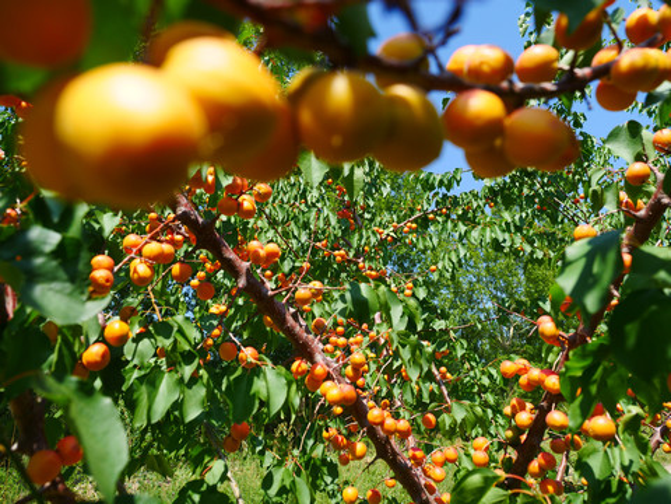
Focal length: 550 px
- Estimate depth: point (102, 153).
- approx. 23.1 centimeters
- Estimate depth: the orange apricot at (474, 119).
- approx. 33.0 centimeters
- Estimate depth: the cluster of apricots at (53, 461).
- approx. 55.2 centimeters
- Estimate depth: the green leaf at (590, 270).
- approx. 52.1 centimeters
